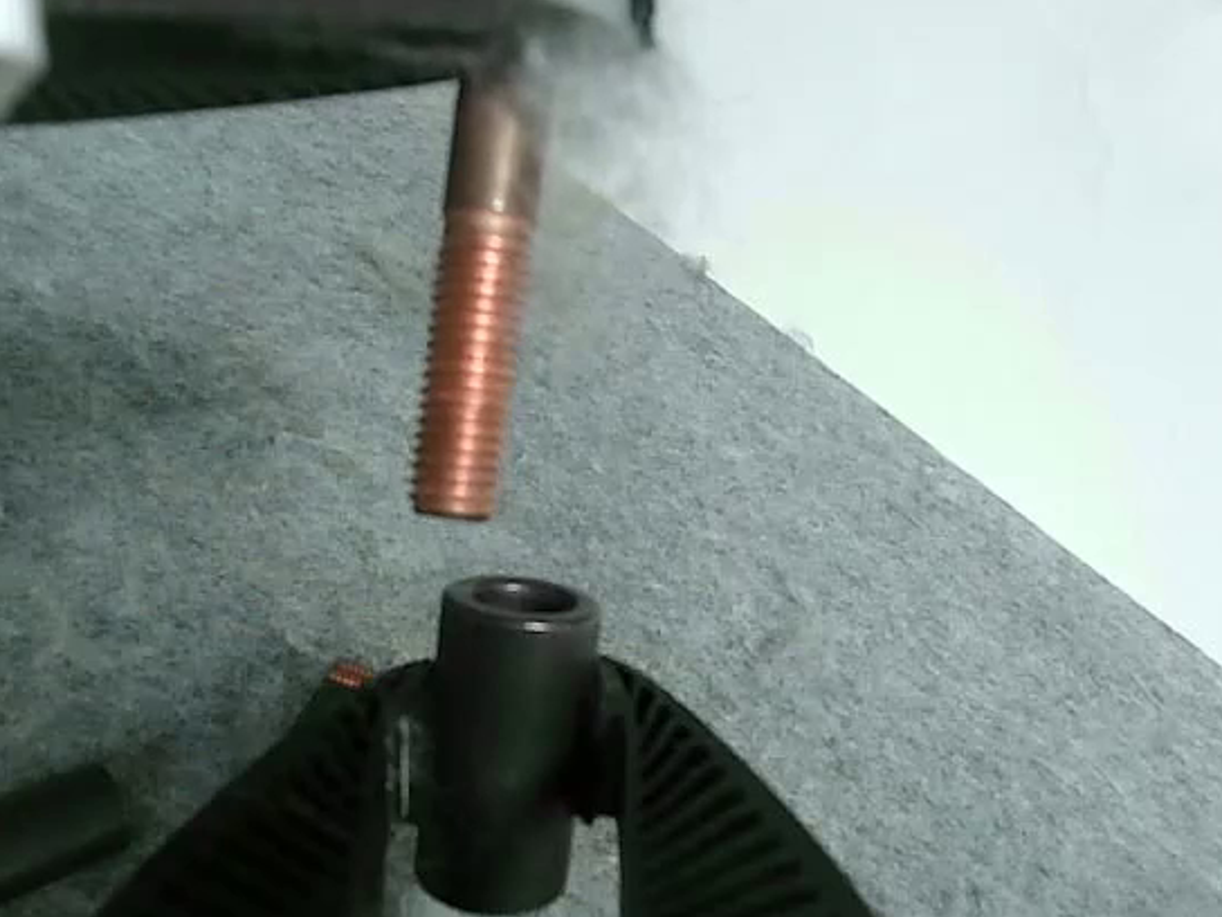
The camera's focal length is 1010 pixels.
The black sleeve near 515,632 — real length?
about 41 millimetres

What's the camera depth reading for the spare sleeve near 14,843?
about 180 millimetres

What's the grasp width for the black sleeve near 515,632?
about 19 millimetres

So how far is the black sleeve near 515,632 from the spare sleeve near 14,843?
about 120 millimetres

